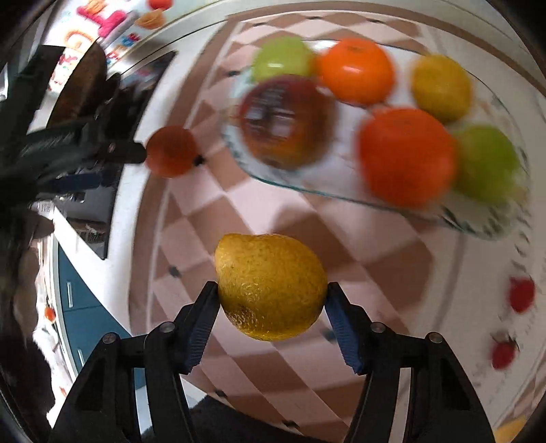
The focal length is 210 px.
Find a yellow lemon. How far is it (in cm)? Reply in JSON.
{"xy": [272, 280], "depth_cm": 8.7}
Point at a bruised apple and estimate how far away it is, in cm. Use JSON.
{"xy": [285, 116], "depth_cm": 9.7}
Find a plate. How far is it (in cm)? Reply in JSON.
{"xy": [334, 176], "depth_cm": 13.8}
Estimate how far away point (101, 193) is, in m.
0.277
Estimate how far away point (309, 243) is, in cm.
15.5
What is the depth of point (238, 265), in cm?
9.1
